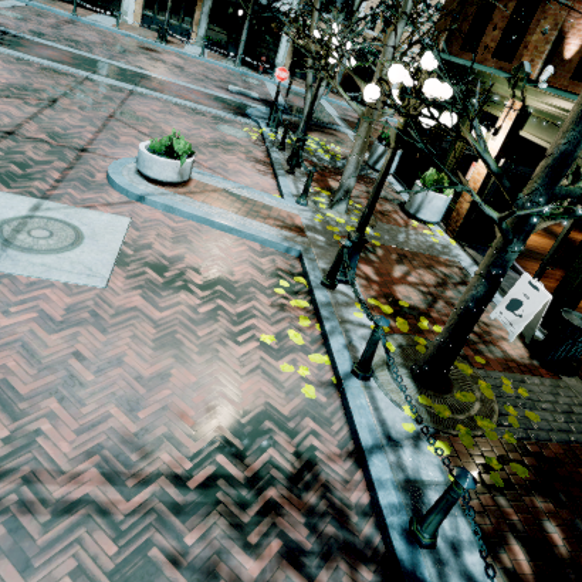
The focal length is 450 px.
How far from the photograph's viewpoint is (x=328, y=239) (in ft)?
29.4

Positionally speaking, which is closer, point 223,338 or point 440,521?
point 440,521

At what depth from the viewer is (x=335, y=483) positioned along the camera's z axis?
14.7ft

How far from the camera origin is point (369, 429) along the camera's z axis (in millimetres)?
4989

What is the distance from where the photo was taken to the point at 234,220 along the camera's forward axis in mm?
8380

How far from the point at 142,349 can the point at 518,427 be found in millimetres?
4727

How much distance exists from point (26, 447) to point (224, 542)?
180 cm

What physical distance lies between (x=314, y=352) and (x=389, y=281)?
2.80 metres

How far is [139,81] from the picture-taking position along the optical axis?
15.8 m

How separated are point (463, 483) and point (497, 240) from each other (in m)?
2.64

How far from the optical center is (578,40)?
27.3 ft

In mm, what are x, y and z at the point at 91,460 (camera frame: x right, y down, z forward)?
(-1651, 1403, 4022)

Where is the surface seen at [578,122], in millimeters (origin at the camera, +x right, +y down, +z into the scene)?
(2731, -1598, 4041)

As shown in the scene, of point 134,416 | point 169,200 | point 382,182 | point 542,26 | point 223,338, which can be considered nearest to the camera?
point 134,416

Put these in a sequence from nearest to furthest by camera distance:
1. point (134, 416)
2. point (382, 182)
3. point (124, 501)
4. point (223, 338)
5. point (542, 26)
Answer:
1. point (124, 501)
2. point (134, 416)
3. point (223, 338)
4. point (382, 182)
5. point (542, 26)

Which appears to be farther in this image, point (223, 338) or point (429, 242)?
point (429, 242)

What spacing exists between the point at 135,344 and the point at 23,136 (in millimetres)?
6251

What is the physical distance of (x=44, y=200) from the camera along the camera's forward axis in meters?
7.25

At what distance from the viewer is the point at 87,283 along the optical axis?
590 centimetres

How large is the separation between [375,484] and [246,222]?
5.38 meters

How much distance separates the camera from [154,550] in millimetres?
3585

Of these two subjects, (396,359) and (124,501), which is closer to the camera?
(124,501)

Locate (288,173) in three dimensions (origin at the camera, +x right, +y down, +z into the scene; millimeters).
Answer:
(-30, -3067, 11660)
